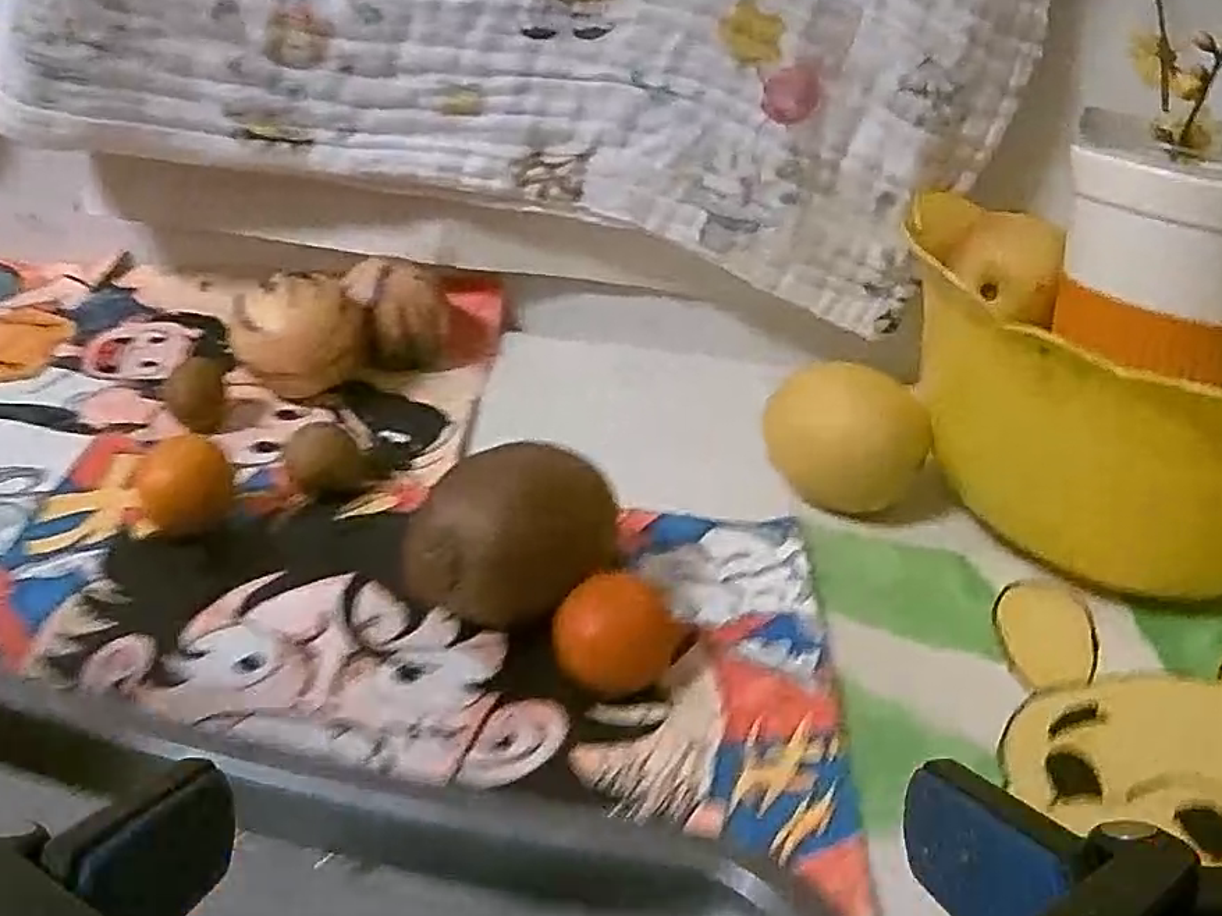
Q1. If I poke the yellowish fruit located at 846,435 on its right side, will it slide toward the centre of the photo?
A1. yes

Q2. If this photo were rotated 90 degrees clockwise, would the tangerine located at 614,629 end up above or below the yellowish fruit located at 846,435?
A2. above

